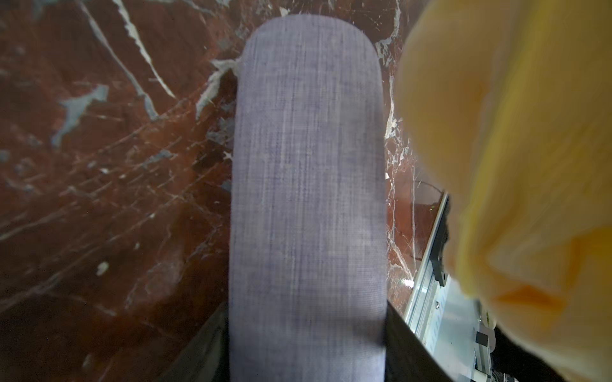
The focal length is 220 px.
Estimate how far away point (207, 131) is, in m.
0.092
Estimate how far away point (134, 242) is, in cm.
7.5
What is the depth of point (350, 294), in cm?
6.9
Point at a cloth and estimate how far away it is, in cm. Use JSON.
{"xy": [309, 239], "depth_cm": 6.9}
